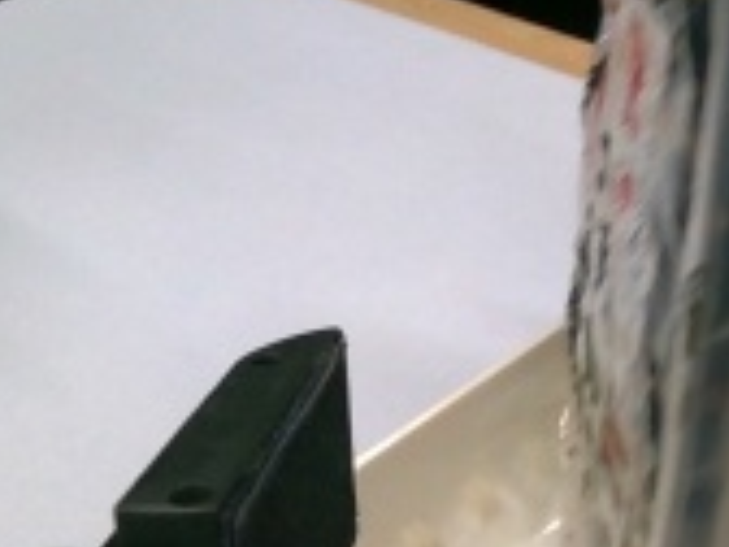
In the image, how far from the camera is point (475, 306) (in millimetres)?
393

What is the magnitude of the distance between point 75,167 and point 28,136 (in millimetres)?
48

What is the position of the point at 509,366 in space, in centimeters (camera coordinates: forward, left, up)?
(28.9, -4.5, -2.9)

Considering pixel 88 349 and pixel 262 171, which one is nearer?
pixel 88 349

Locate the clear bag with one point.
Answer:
(700, 306)

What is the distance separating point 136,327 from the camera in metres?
0.41

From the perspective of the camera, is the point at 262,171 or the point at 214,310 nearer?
the point at 214,310

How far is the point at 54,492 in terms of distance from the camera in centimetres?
34.7

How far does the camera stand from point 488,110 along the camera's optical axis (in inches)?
20.61

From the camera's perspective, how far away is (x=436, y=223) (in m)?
0.44

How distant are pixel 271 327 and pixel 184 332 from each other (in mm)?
36

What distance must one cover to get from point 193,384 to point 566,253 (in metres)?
0.17

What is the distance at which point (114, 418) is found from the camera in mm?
371

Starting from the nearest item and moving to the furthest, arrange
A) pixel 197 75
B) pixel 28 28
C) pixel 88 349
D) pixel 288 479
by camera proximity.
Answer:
pixel 288 479, pixel 88 349, pixel 197 75, pixel 28 28

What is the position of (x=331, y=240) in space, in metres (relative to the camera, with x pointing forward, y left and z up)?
(0.443, 0.013, 0.015)

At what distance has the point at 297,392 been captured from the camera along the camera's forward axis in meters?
0.09

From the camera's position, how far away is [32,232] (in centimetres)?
47.8

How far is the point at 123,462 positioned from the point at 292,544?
0.29 meters
